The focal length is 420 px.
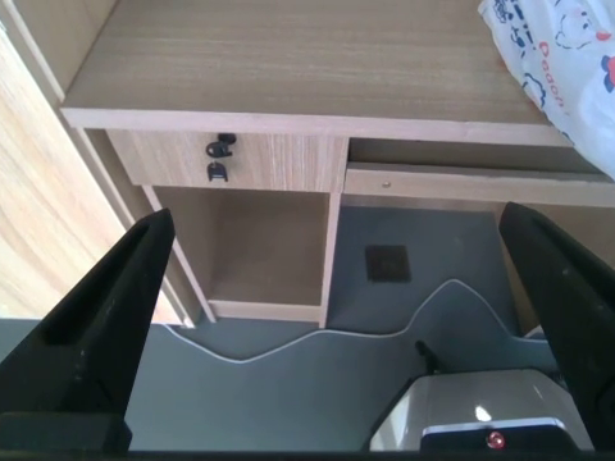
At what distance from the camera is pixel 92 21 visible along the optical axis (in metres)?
0.484

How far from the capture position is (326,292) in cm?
81.8

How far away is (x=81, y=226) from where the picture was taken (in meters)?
0.601

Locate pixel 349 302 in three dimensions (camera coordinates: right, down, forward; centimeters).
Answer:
(9.9, 17.5, 102.1)

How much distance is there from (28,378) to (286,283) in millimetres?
852

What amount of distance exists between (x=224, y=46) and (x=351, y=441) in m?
0.781

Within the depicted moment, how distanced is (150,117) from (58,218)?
269 mm

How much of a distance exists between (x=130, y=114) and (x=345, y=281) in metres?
0.721

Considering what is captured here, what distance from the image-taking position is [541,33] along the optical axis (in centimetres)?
38.4

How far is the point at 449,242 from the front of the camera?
111.2 centimetres

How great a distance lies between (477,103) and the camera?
0.444 metres

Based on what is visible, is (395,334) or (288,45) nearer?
(288,45)

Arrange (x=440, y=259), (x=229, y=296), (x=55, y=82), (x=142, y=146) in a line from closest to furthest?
(x=55, y=82), (x=142, y=146), (x=229, y=296), (x=440, y=259)

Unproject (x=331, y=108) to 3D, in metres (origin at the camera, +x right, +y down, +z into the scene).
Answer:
(0.024, -0.125, 0.432)

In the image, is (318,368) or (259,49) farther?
(318,368)

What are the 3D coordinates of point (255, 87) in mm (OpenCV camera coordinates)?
(-55, -151, 448)

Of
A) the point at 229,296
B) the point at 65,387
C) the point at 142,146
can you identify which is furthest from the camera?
the point at 229,296

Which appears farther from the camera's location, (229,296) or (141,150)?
(229,296)

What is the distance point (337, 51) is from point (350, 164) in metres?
0.129

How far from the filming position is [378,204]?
46.20 inches

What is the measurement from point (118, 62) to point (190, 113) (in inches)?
4.82

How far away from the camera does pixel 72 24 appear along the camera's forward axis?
446mm

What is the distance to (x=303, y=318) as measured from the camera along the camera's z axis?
96.8 cm
